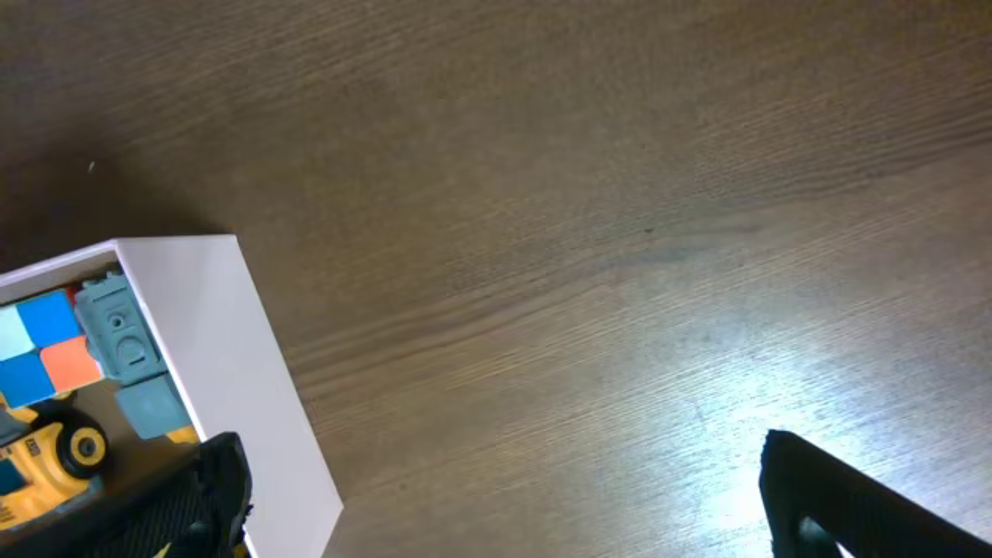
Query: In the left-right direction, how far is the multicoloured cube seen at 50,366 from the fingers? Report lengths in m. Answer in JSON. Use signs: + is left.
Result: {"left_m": 0.226}
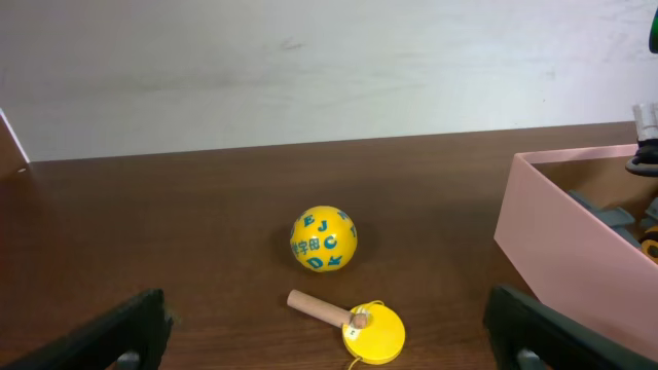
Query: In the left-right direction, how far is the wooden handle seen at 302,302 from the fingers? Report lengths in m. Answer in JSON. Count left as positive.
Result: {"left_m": 0.023}
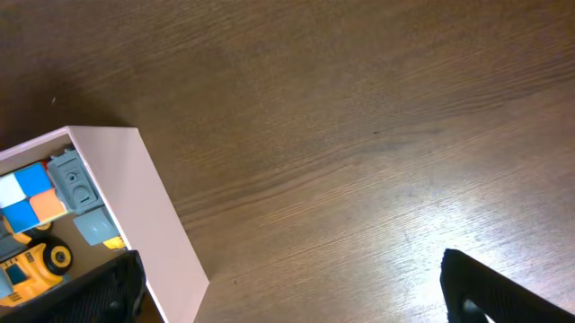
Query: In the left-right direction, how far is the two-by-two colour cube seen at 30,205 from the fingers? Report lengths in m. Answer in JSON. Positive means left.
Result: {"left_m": 0.224}
